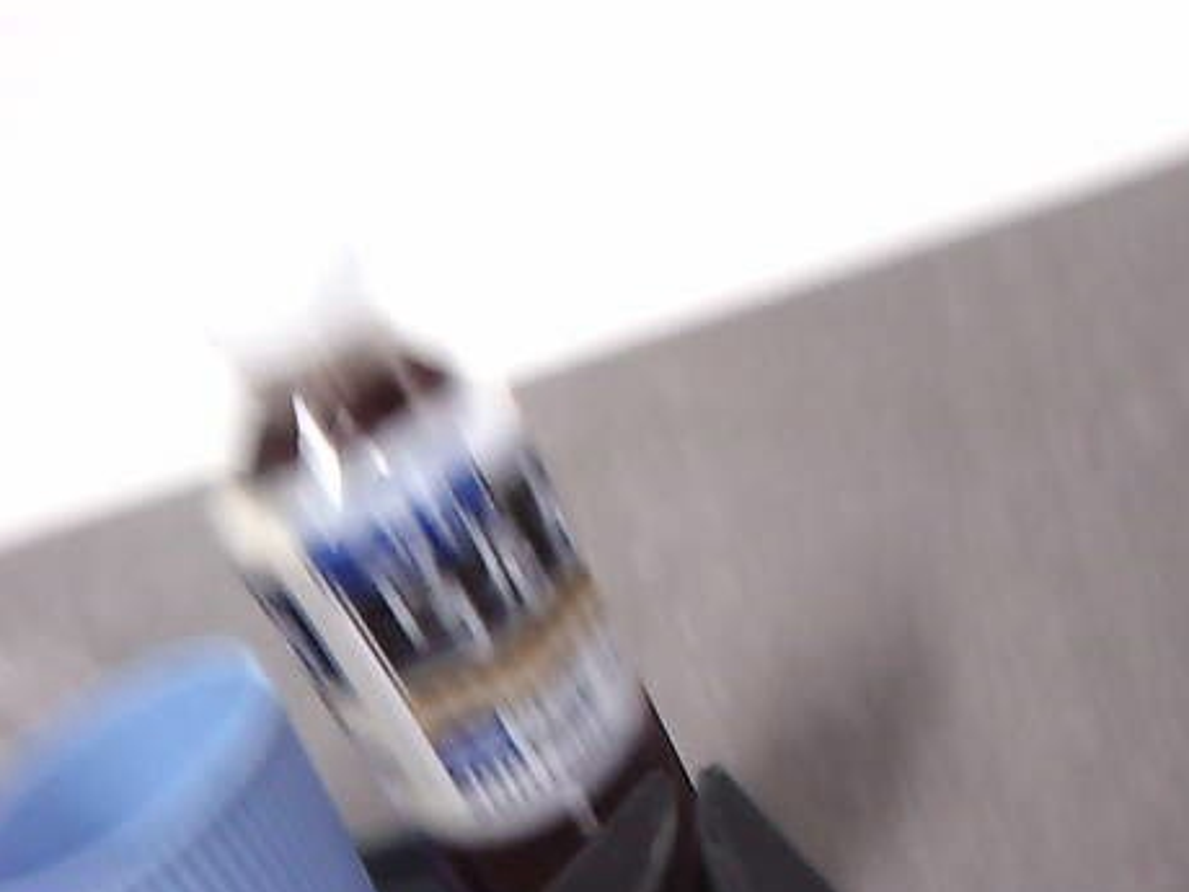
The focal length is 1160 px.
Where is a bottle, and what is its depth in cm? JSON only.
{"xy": [391, 526], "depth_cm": 20.2}
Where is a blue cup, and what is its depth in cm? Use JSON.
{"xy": [161, 857], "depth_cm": 25.2}
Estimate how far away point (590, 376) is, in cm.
72.3
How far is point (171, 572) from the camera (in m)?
0.68
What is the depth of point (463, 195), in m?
0.70
